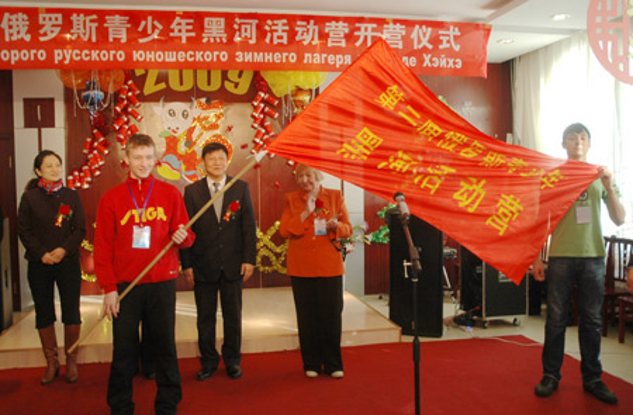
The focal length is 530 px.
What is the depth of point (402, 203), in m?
2.33
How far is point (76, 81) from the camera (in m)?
5.12
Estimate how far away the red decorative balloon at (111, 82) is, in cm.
532.4
